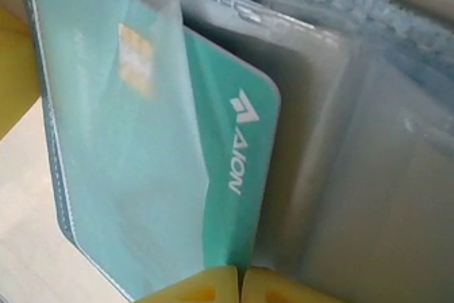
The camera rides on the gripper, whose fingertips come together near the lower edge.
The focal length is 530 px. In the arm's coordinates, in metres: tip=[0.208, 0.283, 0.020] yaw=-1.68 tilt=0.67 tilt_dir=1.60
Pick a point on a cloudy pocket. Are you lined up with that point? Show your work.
Cloudy pocket: pixel (110, 118)
Spot straight below the gripper: (266, 269)
Error right in the image ≈ -0.032 m
Error up in the image ≈ 0.024 m
Image right, in the arm's axes = (cos(yaw), sin(yaw)) = (cos(-1.68), sin(-1.68)) = (-0.109, -0.994)
Image up, in the arm's axes = (-sin(yaw), cos(yaw)) = (0.994, -0.109)
Move = error right · image right + error up · image up = -0.032 · (-0.109, -0.994) + 0.024 · (0.994, -0.109) = (0.027, 0.029) m
Target = tip + move = (0.208, 0.283) + (0.027, 0.029) = (0.235, 0.312) m
Distance to move = √(0.027² + 0.029²) = 0.040 m
Lined up (within 0.02 m)? 0.040 ≥ 0.02, so no
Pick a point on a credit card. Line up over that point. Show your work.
Credit card: pixel (231, 138)
Spot straight below the gripper: (266, 269)
Error right in the image ≈ -0.002 m
Error up in the image ≈ 0.033 m
Image right, in the arm's axes = (cos(yaw), sin(yaw)) = (cos(-1.68), sin(-1.68)) = (-0.109, -0.994)
Image up, in the arm's axes = (-sin(yaw), cos(yaw)) = (0.994, -0.109)
Move = error right · image right + error up · image up = -0.002 · (-0.109, -0.994) + 0.033 · (0.994, -0.109) = (0.033, -0.002) m
Target = tip + move = (0.208, 0.283) + (0.033, -0.002) = (0.241, 0.281) m
Distance to move = √(0.033² + (-0.002)²) = 0.033 m
Lined up to begin with (within 0.02 m)? 0.033 ≥ 0.02, so no
